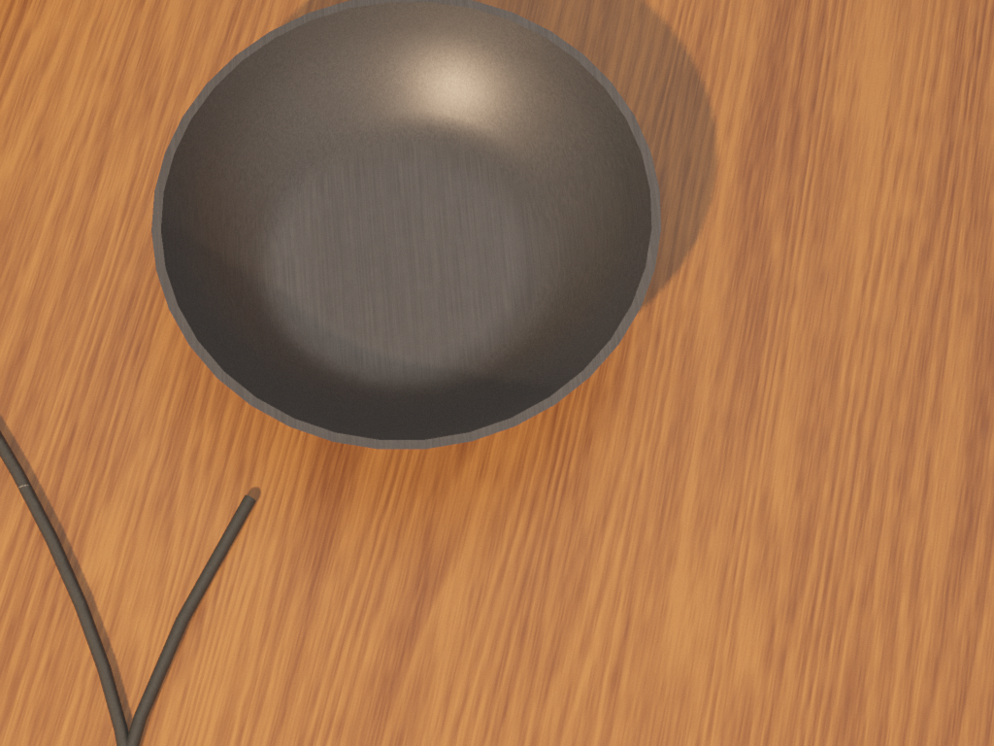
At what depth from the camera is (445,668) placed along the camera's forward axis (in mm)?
585

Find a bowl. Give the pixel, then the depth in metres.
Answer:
(406, 221), 0.639 metres

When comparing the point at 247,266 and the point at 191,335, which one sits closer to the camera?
the point at 191,335

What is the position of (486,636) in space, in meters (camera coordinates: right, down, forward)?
(-0.003, 0.082, 0.589)

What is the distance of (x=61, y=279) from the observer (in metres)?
0.636

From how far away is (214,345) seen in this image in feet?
1.944

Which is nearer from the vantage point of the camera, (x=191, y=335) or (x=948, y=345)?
(x=191, y=335)

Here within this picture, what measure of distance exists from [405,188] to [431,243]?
0.074 feet

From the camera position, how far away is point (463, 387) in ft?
2.004

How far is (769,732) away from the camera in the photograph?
57.7 centimetres

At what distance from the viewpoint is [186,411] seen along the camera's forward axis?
618 millimetres

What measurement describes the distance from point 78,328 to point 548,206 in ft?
0.531

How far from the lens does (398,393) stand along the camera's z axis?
0.611 metres

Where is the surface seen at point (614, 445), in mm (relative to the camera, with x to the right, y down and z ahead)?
(38, 23, 613)

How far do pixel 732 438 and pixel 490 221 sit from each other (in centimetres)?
10.9

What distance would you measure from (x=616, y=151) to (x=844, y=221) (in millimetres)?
85

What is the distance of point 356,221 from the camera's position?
25.16 inches

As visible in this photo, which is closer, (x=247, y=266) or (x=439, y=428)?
(x=439, y=428)
